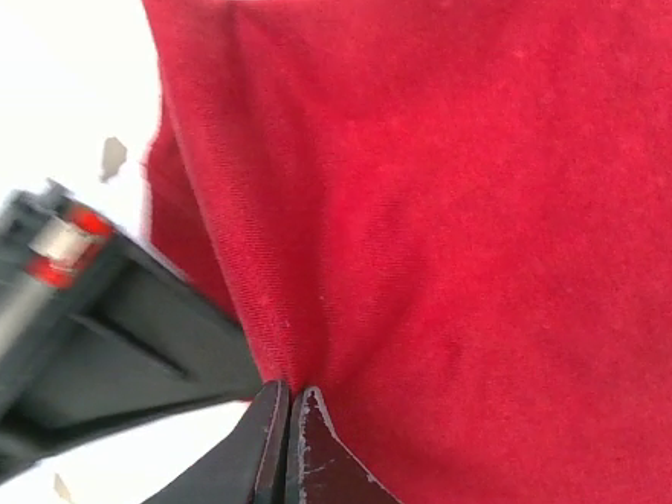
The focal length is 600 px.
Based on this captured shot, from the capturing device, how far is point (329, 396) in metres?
0.18

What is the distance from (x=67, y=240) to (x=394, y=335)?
0.331 ft

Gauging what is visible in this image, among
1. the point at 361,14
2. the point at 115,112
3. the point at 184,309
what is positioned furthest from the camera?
the point at 115,112

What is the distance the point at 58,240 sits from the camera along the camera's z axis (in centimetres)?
13.8

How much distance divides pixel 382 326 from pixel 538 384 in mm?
52

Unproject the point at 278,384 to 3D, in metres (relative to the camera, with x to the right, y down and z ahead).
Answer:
(-0.014, 0.031, 0.139)

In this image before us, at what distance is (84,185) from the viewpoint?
9.32 inches

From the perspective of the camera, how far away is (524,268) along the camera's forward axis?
187 millimetres

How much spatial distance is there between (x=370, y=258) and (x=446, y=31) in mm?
75

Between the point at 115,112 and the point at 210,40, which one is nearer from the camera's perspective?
the point at 210,40

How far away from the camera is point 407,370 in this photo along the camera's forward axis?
7.43 inches

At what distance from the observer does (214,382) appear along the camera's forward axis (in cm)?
18.6

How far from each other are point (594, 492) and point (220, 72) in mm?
176

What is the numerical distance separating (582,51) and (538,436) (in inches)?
4.67

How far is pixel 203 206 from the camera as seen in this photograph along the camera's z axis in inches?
7.03

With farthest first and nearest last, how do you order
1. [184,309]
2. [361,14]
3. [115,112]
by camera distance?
1. [115,112]
2. [361,14]
3. [184,309]

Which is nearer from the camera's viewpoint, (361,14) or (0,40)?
(361,14)

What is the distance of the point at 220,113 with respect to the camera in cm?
18.4

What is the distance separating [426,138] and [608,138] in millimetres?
54

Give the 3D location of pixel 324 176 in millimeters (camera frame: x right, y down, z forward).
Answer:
(-4, -24, 195)

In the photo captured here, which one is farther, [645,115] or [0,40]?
[0,40]

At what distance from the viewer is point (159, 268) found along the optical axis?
0.548ft

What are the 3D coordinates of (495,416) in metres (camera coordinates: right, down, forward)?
(0.050, 0.052, 0.185)
